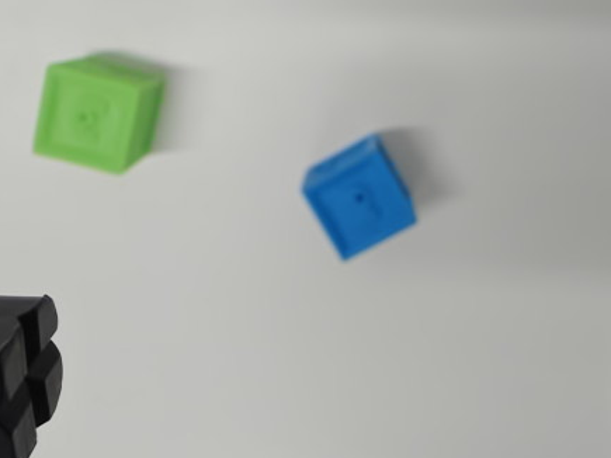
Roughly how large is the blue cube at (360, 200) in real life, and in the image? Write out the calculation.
Real size ≈ 6.5 cm
Endpoints: (335, 153), (382, 241)
Apparent size = sqrt((382 - 335)^2 + (241 - 153)^2) = 100 px
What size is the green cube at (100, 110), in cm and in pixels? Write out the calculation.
Real size ≈ 7.6 cm
Endpoints: (41, 97), (159, 123)
Apparent size = sqrt((159 - 41)^2 + (123 - 97)^2) = 121 px
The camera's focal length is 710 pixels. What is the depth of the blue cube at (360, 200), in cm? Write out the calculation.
Depth = focal length * real size / apparent size = 710 * 6.5 / 100 = 46.1 cm
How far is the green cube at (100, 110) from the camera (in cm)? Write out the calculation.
Depth = focal length * real size / apparent size = 710 * 7.6 / 121 = 44.6 cm
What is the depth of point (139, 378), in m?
0.51
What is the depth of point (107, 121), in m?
0.43
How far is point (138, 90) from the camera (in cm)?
42.3
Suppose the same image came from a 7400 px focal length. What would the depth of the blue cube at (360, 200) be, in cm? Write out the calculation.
Depth = focal length * real size / apparent size = 7400 * 6.5 / 100 = 481.0 cm
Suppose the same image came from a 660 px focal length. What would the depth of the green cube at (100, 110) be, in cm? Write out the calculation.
Depth = focal length * real size / apparent size = 660 * 7.6 / 121 = 41.5 cm
